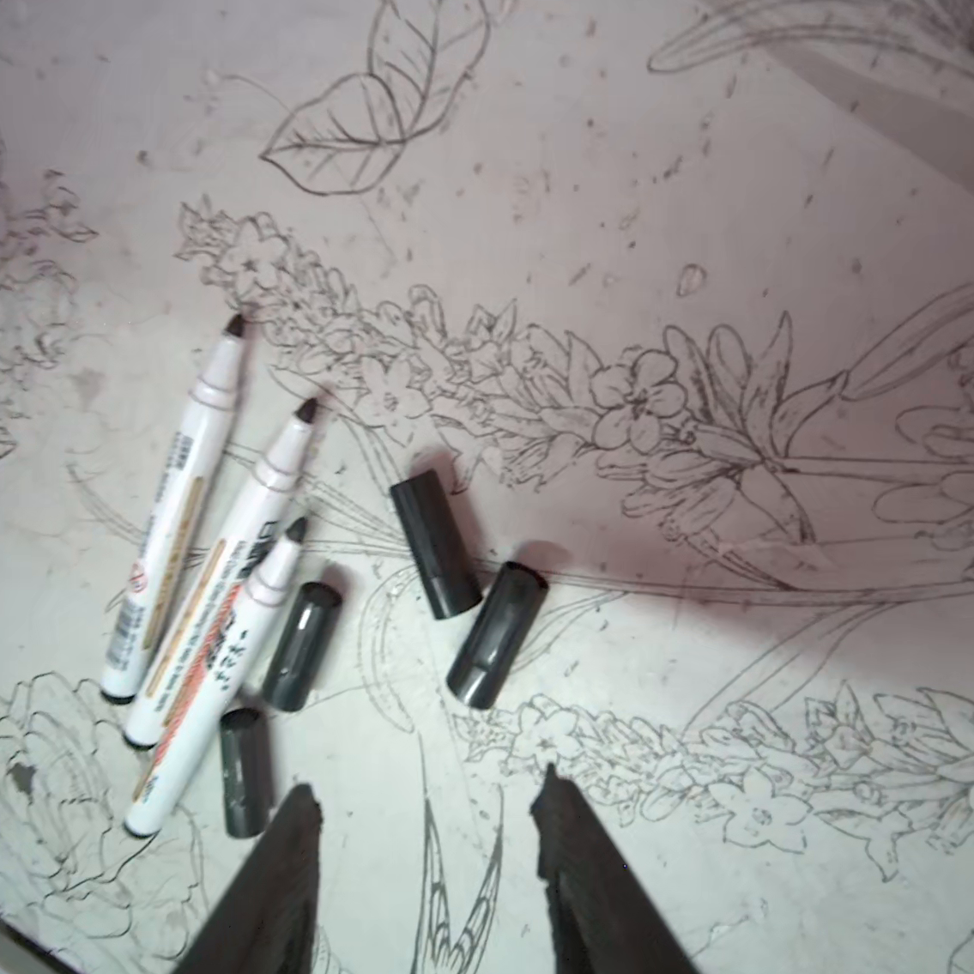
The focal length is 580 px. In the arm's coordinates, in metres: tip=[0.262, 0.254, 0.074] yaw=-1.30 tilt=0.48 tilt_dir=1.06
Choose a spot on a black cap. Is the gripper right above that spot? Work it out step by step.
Black cap: pixel (446, 570)
Where the gripper would land: (494, 678)
Gap right in the picture: about -0.012 m
Gap up in the picture: about 0.025 m
Picture right, in the arm's axes = (cos(yaw), sin(yaw)) = (cos(-1.30), sin(-1.30)) = (0.267, -0.964)
Picture up, in the arm's axes = (-sin(yaw), cos(yaw)) = (0.964, 0.267)
Move = gap right * picture right + gap up * picture up = -0.012 * (0.267, -0.964) + 0.025 * (0.964, 0.267) = (0.021, 0.018) m
Goal = tip + move = (0.262, 0.254) + (0.021, 0.018) = (0.283, 0.272) m
Distance to move = sqrt(0.021^2 + 0.018^2) = 0.028 m
Lined up (within 0.02 m)? 0.028 >= 0.02, so no
